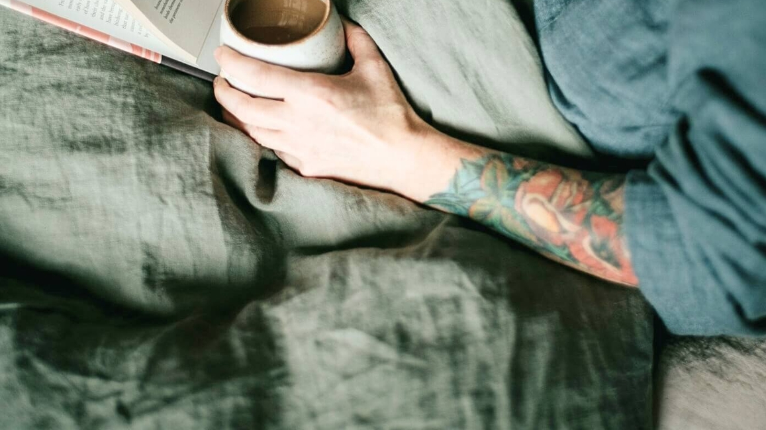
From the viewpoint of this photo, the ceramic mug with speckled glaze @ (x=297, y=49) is 48.1 cm away.
